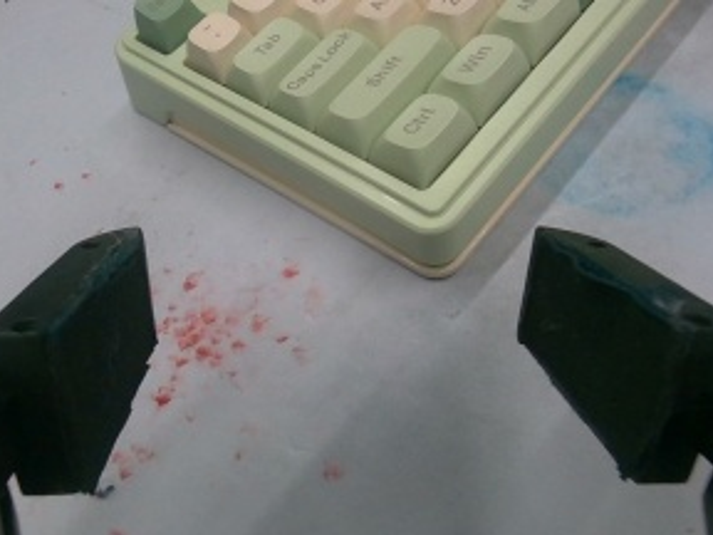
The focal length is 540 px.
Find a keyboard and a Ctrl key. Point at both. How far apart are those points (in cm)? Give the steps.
Keyboard: pixel (394, 107), depth ~ 13.8 cm
Ctrl key: pixel (427, 134), depth ~ 12.8 cm
Offset across the image ~ 1.2 cm
Depth offset = 13.8 - 12.8 = 1.0 cm
Total distance = sqrt(offset across the image**2 + depth offset**2) = sqrt(1.2**2 + 1.0**2) = 1.6 cm
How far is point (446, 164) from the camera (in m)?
0.132
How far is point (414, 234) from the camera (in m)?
0.129
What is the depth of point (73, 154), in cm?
21.3
